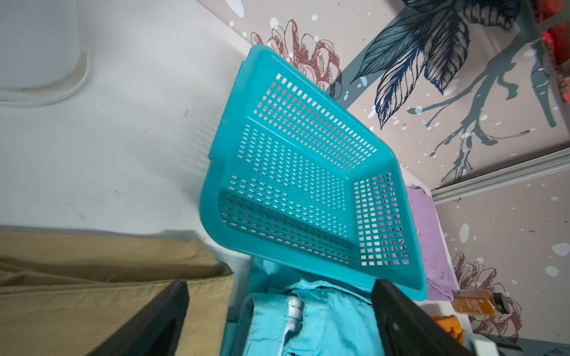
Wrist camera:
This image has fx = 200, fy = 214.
What's the approach distance from the fingertips to the basket at pixel (303, 199)? Roughly is fine. Don't use digits.
Answer:
nine inches
You're trying to reach the basket at pixel (303, 199). Move left or right?
Answer:
right
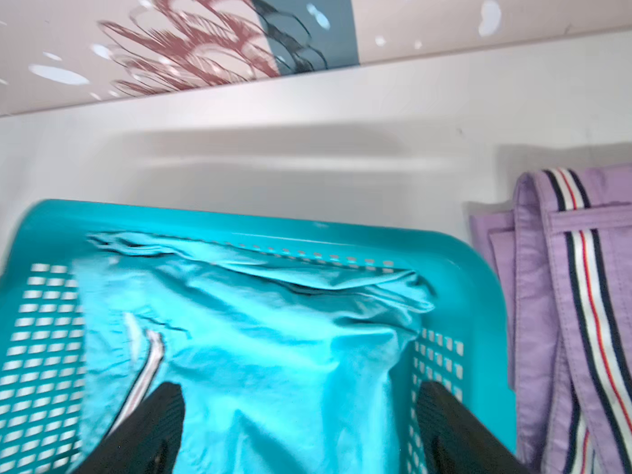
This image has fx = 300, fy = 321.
What's the approach distance from the fingertips to the basket at pixel (14, 439)? Roughly is fine. Don't use digits.
Answer:
three inches
You're trying to reach the basket at pixel (14, 439). Move left or right?
Answer:
left
